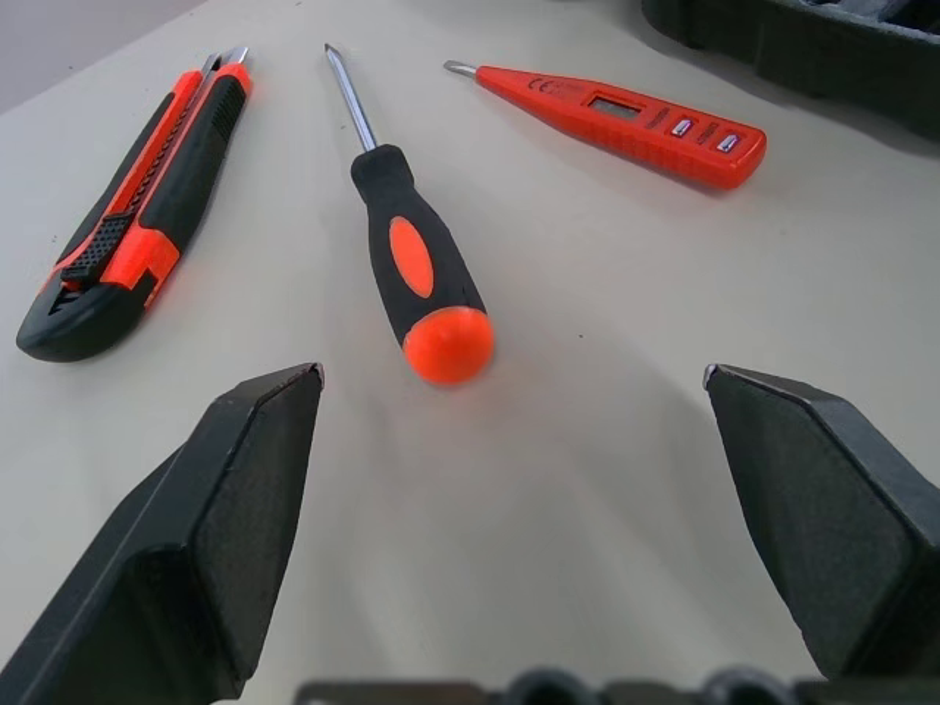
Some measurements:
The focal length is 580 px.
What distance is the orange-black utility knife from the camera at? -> 7.0 inches.
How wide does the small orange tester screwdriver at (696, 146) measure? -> 0.7 inches.
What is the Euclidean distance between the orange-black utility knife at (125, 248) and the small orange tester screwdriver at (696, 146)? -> 6.7 inches.
